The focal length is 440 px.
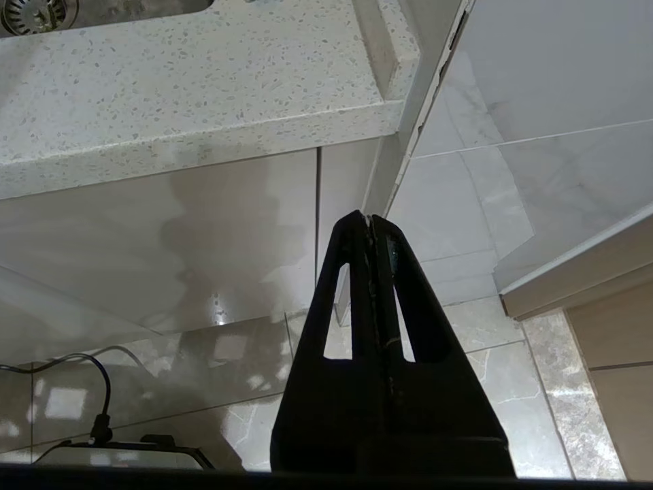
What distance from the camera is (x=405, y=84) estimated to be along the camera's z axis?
27.9 centimetres

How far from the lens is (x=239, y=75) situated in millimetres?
295

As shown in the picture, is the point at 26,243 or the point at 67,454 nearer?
the point at 26,243

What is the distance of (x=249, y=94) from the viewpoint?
0.29 m

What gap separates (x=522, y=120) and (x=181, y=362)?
2.897 feet

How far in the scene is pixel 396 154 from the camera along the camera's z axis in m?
0.34

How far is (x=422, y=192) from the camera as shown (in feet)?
1.32

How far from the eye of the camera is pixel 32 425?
3.125ft

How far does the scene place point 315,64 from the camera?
30.1 cm

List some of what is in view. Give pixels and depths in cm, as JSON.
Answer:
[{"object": "tiled floor", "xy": [487, 326], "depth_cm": 101.3}]

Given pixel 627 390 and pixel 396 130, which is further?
pixel 627 390

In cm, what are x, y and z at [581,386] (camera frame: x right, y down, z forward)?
(57.9, 32.2, 99.5)

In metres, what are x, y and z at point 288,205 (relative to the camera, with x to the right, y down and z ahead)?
(-0.038, -0.039, 0.440)

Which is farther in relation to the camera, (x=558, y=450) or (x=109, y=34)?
(x=558, y=450)

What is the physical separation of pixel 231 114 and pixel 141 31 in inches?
3.74

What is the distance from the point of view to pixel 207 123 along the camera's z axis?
0.28 metres

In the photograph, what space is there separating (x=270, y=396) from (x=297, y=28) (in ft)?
2.74

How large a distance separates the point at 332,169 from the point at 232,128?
12.3 centimetres
